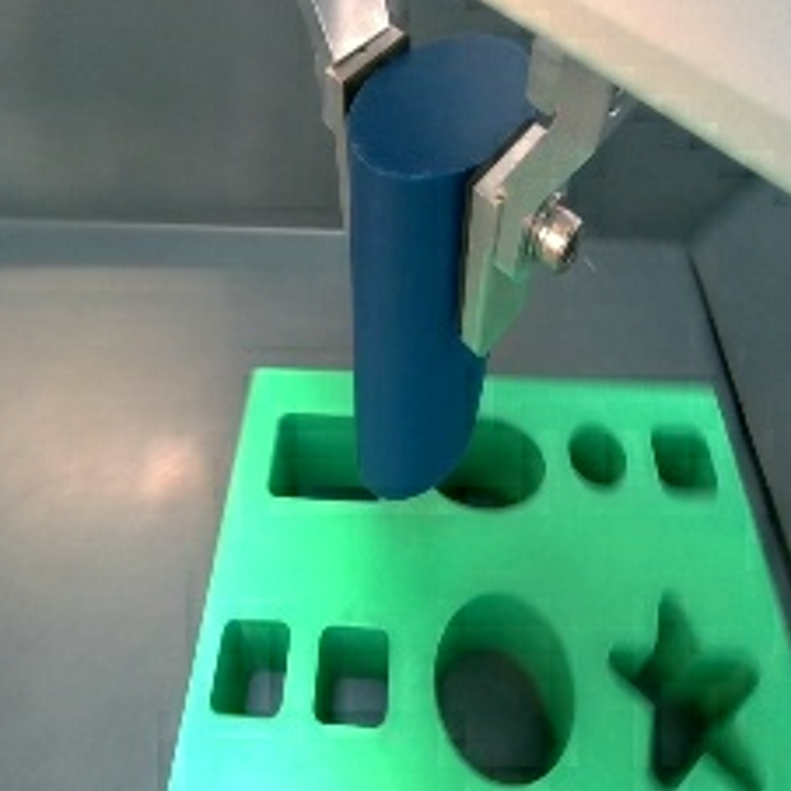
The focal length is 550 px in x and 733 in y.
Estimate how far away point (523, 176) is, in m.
0.10
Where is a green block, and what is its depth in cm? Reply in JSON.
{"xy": [593, 547], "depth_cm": 22.9}
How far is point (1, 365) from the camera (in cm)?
34.2
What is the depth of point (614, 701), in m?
0.20
